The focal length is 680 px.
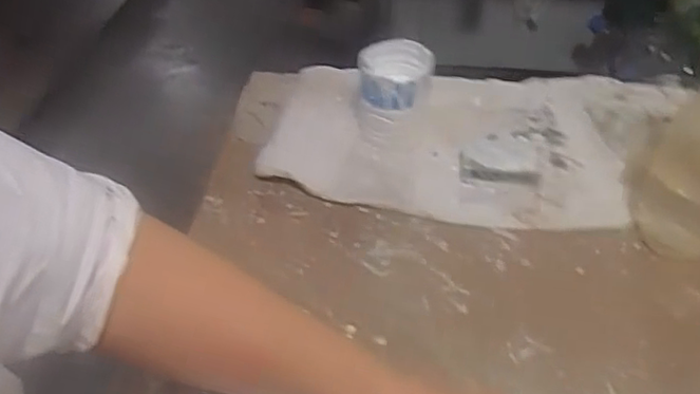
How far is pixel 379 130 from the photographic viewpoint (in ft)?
2.162

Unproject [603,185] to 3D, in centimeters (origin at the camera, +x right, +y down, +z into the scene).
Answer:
(22.7, -1.0, 61.1)

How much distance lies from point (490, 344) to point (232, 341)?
0.222m

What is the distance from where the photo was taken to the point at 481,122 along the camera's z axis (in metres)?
0.682

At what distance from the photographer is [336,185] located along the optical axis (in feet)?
2.044

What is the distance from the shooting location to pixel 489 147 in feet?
2.060

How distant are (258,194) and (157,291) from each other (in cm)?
26.5

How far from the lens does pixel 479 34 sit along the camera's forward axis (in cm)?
168.7

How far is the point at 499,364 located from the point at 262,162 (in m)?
0.292

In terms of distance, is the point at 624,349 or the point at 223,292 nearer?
the point at 223,292

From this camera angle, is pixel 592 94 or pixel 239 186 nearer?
pixel 239 186

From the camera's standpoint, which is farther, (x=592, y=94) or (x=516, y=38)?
(x=516, y=38)

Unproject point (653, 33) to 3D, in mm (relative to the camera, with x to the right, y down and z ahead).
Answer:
(660, -357, 1481)

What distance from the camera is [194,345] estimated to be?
368 millimetres

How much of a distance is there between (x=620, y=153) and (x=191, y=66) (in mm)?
2154

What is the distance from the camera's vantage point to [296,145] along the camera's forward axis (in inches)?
26.24

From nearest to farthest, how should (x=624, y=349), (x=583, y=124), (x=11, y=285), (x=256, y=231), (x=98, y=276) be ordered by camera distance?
(x=11, y=285) → (x=98, y=276) → (x=624, y=349) → (x=256, y=231) → (x=583, y=124)

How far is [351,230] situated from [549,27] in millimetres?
1208

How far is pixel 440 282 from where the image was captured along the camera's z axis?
1.793 ft

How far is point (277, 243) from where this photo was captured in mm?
586

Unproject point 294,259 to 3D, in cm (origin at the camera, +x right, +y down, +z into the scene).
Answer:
(-4.7, 5.2, 57.2)

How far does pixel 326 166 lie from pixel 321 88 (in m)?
0.124

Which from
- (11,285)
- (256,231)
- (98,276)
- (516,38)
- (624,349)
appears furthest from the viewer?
(516,38)
